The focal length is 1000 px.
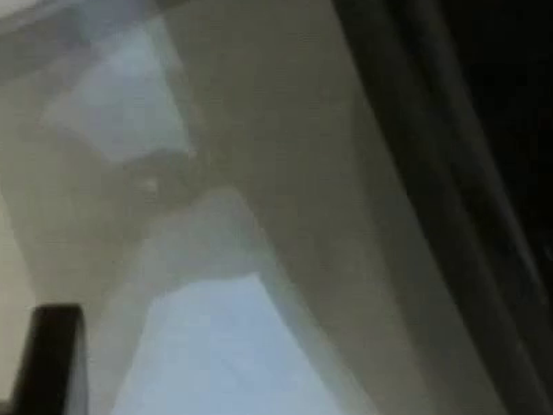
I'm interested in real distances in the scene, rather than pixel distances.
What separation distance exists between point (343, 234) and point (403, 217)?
37mm

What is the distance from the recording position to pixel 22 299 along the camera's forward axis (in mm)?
259

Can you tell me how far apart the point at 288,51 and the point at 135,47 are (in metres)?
0.072

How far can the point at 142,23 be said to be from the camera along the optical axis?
32.4 cm

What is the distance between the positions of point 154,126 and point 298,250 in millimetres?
66

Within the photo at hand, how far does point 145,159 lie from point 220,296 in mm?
48

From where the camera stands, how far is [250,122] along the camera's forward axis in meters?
0.344

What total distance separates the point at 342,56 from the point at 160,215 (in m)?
0.124

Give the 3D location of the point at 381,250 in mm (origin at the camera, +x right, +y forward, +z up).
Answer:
(37, 369, -16)

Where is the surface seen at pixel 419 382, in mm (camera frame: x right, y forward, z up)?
(50, 360, -63)

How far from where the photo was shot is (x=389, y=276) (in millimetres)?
368

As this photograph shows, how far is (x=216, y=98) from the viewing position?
33.6 cm

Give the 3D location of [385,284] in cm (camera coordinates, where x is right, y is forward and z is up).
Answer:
(3.9, 36.5, -2.8)

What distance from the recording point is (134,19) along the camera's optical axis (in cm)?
32.2

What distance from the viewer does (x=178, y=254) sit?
0.301m

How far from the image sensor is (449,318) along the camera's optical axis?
383mm

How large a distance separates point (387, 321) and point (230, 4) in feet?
0.409

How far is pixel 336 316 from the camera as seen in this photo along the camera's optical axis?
34.1 cm
